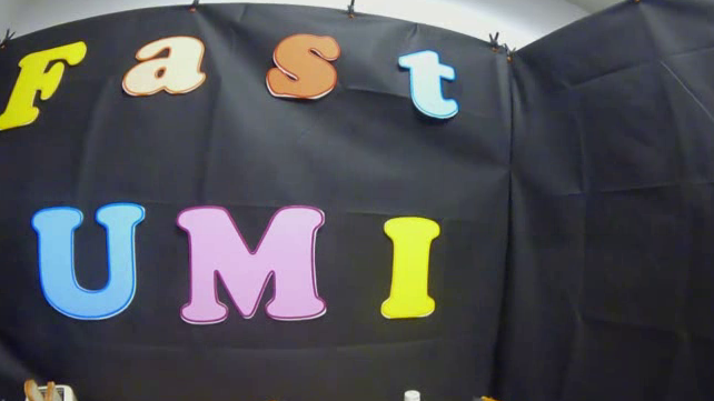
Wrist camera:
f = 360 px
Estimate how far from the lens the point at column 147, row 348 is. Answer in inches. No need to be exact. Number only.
27
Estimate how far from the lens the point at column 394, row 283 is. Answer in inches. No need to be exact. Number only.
37
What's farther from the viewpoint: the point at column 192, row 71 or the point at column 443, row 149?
point at column 443, row 149
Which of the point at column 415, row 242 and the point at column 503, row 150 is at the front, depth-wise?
point at column 415, row 242
